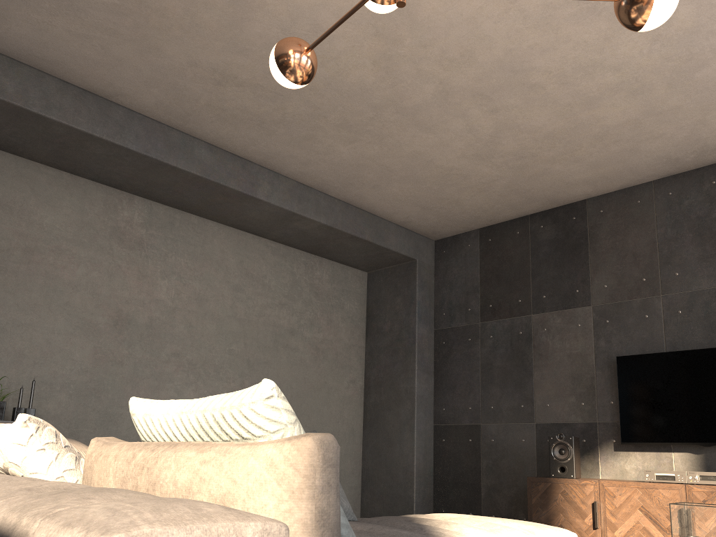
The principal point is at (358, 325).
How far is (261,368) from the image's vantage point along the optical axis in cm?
589

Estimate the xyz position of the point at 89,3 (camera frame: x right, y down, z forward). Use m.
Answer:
(-1.48, -1.77, 3.40)

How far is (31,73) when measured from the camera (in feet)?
13.0

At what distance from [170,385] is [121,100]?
2.26 m

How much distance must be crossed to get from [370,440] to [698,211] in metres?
3.78

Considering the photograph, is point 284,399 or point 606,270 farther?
point 606,270

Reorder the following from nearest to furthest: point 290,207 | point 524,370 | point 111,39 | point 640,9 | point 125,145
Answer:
point 640,9 → point 111,39 → point 125,145 → point 290,207 → point 524,370

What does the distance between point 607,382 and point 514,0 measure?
324 cm

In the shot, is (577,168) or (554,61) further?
(577,168)

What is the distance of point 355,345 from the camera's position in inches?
269

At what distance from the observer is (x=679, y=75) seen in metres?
3.85

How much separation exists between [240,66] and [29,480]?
333 cm

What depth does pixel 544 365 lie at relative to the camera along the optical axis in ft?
18.7

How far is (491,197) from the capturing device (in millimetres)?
5723

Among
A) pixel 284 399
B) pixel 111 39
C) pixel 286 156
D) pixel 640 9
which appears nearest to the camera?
pixel 284 399

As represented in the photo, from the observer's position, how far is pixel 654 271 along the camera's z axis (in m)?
5.14

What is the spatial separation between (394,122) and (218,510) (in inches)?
162

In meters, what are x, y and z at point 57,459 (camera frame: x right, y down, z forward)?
(-0.73, 0.33, 1.50)

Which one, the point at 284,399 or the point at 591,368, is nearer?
the point at 284,399

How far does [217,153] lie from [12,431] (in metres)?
3.86

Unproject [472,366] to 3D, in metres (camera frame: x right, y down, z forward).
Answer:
(1.16, 0.41, 6.25)

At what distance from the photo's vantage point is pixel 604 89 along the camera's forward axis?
158 inches

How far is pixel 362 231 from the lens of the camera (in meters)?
6.05
